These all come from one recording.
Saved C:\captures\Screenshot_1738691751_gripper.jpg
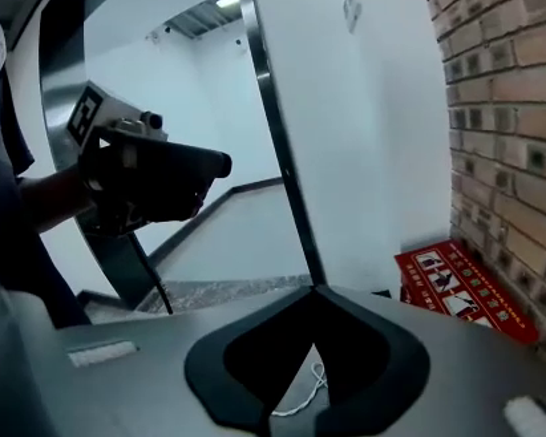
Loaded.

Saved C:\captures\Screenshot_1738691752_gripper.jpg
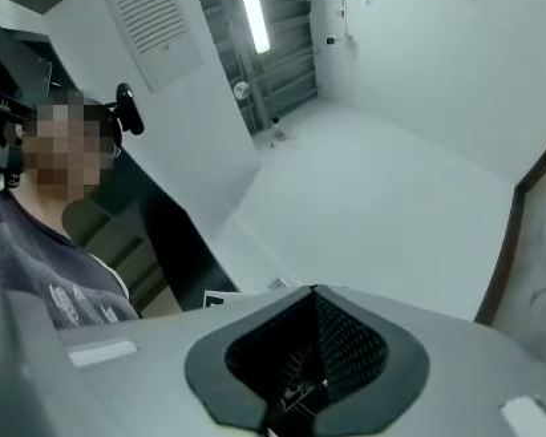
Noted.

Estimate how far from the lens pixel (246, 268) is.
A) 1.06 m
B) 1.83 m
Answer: B)
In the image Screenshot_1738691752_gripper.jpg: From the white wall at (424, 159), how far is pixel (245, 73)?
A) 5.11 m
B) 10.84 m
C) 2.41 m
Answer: C)
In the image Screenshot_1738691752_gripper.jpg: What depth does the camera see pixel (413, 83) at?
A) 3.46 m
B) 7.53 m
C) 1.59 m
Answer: C)
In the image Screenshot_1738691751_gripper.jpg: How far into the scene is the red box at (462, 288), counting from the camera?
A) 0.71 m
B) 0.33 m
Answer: B)
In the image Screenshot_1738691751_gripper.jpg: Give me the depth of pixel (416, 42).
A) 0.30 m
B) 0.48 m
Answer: A)
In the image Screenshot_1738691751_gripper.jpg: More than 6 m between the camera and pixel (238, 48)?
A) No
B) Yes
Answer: A)
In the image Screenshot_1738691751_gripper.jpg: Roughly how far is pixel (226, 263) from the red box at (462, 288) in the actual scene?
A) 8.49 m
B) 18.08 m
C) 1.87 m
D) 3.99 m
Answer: C)
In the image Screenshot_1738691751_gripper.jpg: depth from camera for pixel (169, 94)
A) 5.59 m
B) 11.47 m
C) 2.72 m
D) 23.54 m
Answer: C)
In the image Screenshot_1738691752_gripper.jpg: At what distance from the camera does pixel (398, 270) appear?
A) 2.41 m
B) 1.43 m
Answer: B)
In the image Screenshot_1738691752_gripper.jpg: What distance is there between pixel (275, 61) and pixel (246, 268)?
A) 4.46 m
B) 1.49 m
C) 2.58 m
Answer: C)
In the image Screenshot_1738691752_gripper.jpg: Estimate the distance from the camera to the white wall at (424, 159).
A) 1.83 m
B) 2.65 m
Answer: A)
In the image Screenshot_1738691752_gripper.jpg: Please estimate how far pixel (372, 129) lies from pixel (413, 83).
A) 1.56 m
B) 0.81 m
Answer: B)
